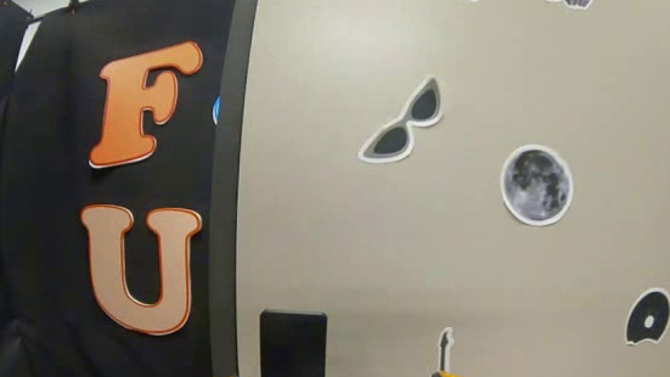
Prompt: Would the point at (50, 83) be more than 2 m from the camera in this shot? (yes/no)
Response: no

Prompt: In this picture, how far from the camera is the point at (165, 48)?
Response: 0.845 m

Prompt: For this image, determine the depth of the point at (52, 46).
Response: 0.858 m

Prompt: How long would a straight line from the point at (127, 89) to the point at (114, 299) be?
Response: 0.552 m

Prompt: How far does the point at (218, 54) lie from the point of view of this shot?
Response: 0.831 m

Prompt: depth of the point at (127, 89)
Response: 0.826 m

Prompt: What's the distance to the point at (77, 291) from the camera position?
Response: 0.754 m

